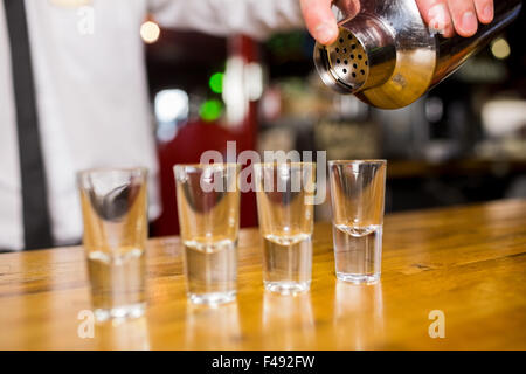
The glass base at (120, 312) lies at a distance from the shaker strainer top at (348, 60) of about 11.0 in.
Between the shaker strainer top and the glass base at (120, 312), the object deeper in the scene is the shaker strainer top.
The estimated width of the shot glass at (116, 240) is 1.6 in.
Along its longest axis, the shot glass at (116, 240) measures 3.8 in.
The estimate for the length of the shaker strainer top is 2.0 in.
The longest side of the glass base at (120, 312) is approximately 1.3 in.
The distance from the camera to the shot glass at (116, 240) is 19.0 in.
The vector from the shot glass at (116, 240) to the glass rim at (112, 171) has a length of 1.7 in.
